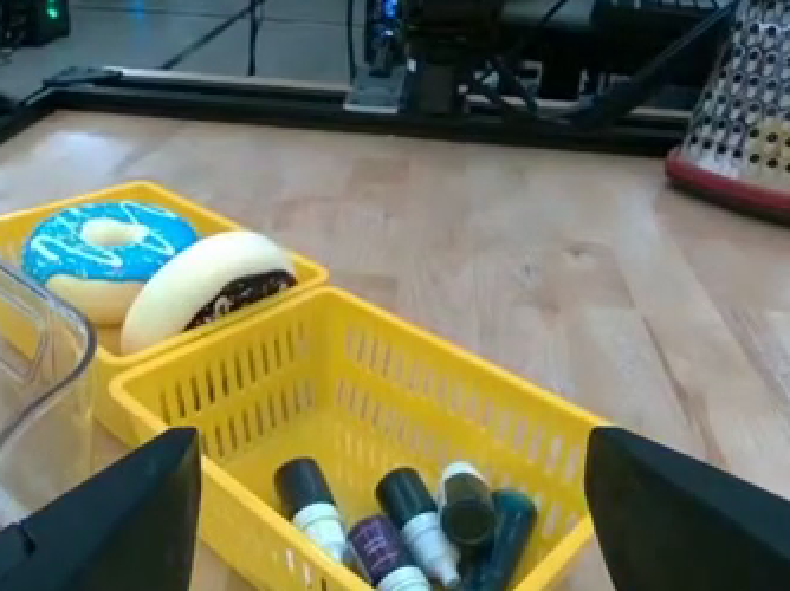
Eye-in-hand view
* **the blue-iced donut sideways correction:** Left 111 millimetres
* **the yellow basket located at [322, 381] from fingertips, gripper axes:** Left 10 millimetres; down 85 millimetres; forward 212 millimetres
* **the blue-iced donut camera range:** 353 millimetres
